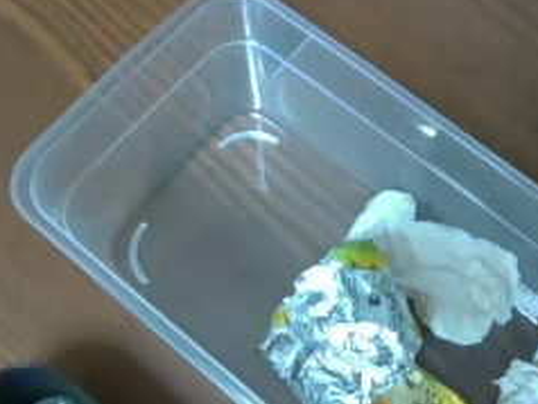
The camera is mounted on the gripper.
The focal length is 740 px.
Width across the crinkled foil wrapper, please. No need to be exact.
The span of the crinkled foil wrapper from edge to edge is 66mm.

